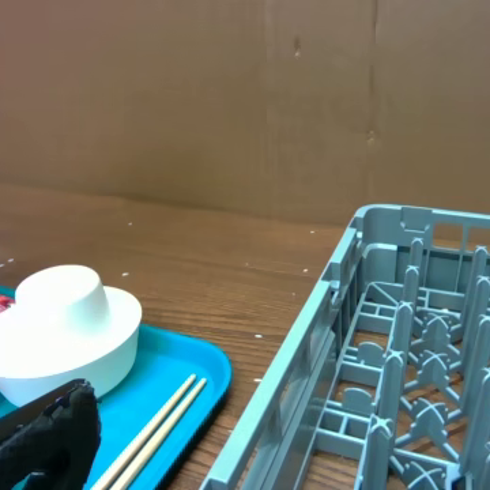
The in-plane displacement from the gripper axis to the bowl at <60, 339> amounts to 0.180 m left and 0.125 m down.
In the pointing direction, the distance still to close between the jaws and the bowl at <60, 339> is 0.188 m.
